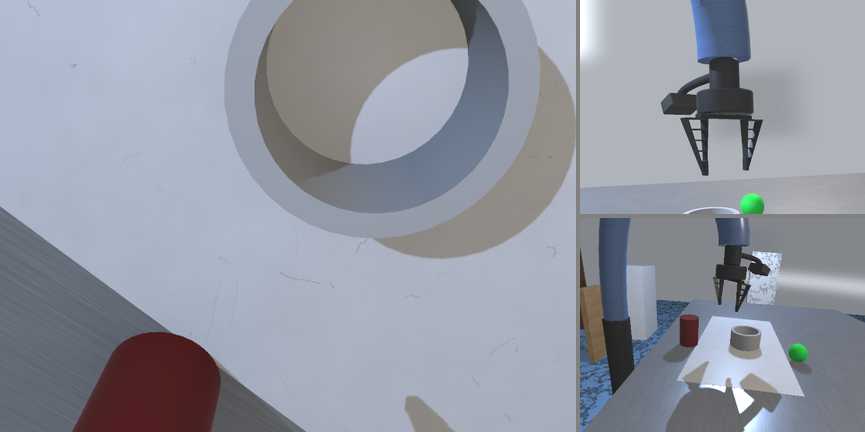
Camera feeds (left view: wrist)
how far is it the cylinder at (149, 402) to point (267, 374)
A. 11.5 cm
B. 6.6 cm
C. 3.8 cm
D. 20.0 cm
B.
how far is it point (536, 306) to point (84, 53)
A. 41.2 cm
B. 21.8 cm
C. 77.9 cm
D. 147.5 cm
B.
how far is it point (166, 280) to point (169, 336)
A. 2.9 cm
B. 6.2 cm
A.
